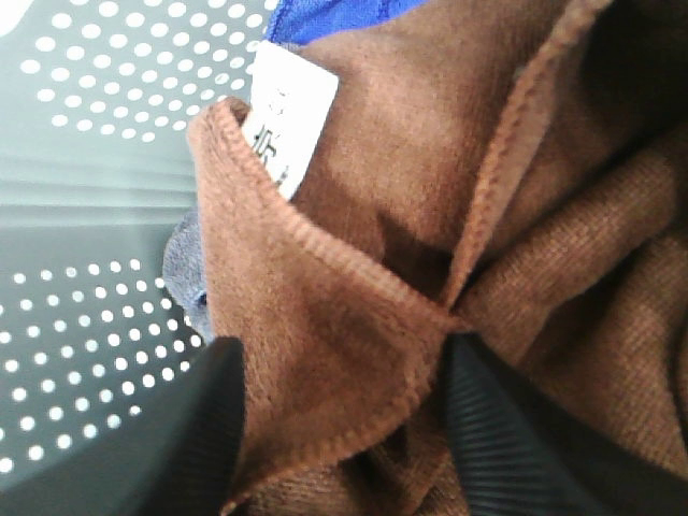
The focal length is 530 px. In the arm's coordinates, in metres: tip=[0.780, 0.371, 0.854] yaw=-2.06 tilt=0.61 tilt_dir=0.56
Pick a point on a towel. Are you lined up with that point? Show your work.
Towel: at (366, 258)
Where the gripper would land if lowered straight down: (341, 373)
Error right in the image ≈ 0.006 m
Error up in the image ≈ 0.027 m
Image right, in the arm's axes = (cos(yaw), sin(yaw)) = (cos(-2.06), sin(-2.06)) = (-0.470, -0.883)
Image up, in the arm's axes = (-sin(yaw), cos(yaw)) = (0.883, -0.470)
Move = error right × image right + error up × image up = 0.006 × (-0.470, -0.883) + 0.027 × (0.883, -0.470) = (0.021, -0.018) m
Goal = tip + move = (0.780, 0.371) + (0.021, -0.018) = (0.801, 0.353) m
Length of the move = √(0.021² + (-0.018)²) = 0.028 m
Lined up (within 0.02 m)? 0.028 ≥ 0.02, so no
